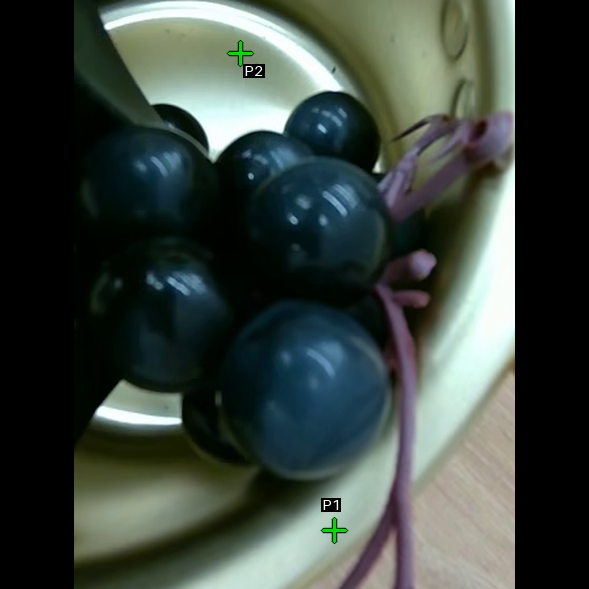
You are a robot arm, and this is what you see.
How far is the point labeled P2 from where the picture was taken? roughly 14 centimetres
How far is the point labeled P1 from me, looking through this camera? roughly 6 centimetres
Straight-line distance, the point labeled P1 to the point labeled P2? roughly 13 centimetres
